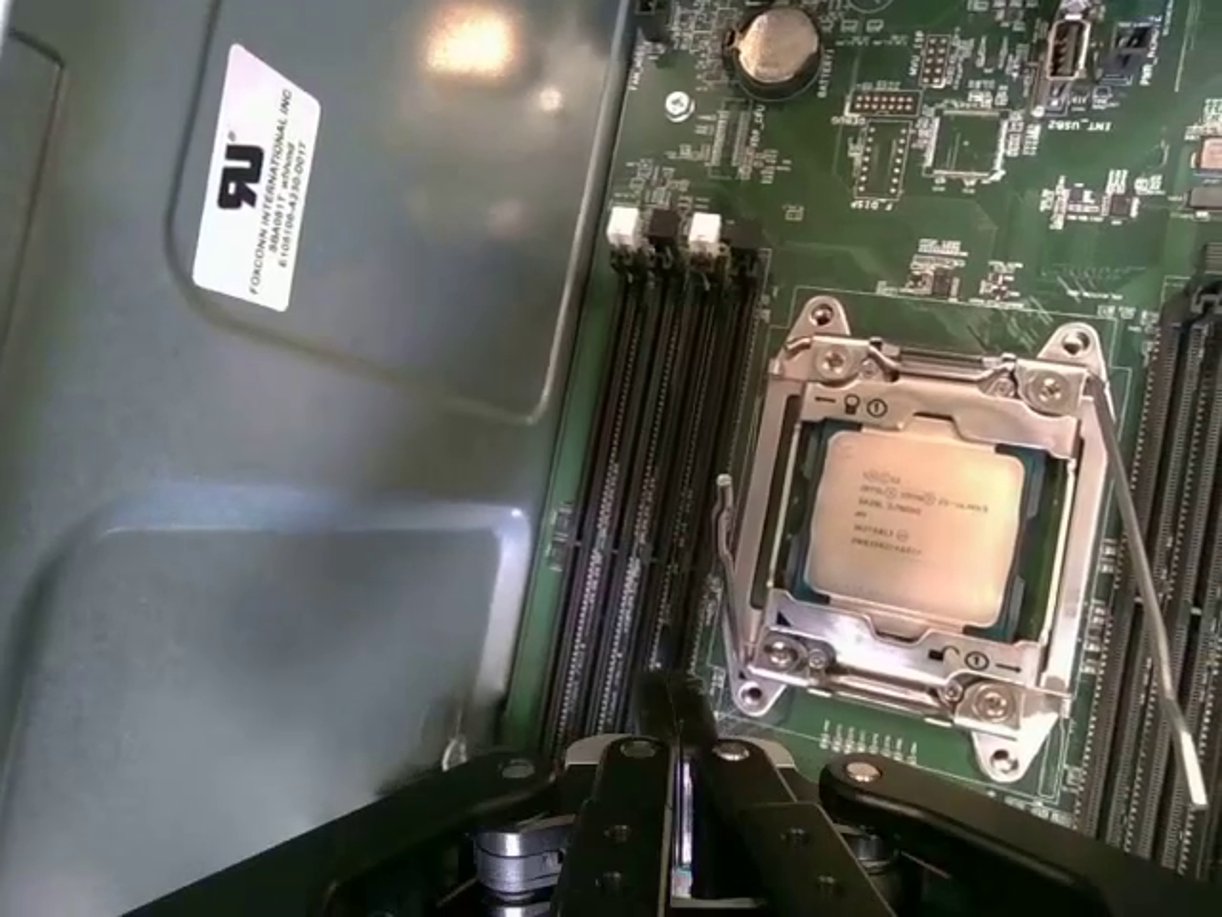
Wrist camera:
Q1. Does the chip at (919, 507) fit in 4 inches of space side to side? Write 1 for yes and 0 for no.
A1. 1

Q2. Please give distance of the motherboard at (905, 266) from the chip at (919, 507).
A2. Approx. 2.3 inches.

